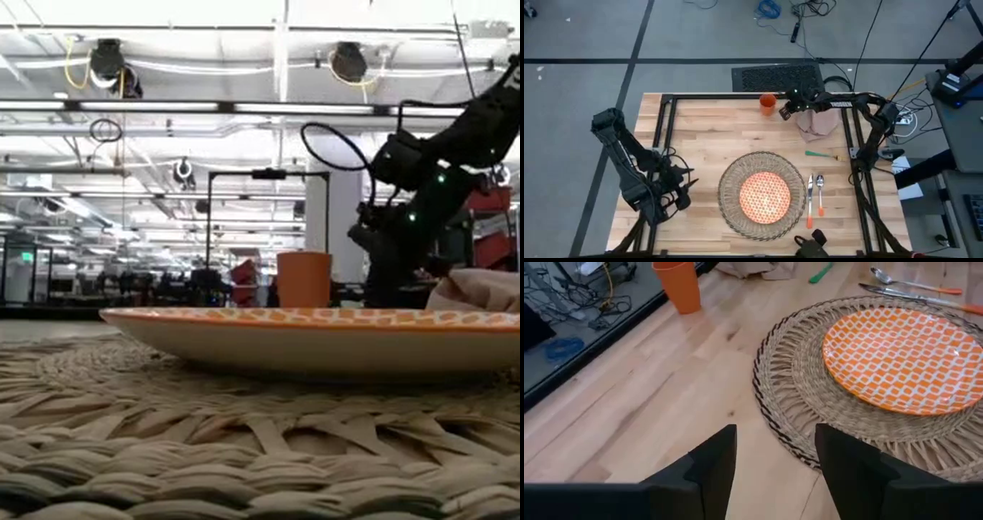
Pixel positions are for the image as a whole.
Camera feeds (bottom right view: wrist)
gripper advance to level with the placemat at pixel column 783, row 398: 21 cm
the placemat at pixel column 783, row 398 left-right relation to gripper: right
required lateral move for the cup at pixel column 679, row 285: left
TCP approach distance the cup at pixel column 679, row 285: 41 cm
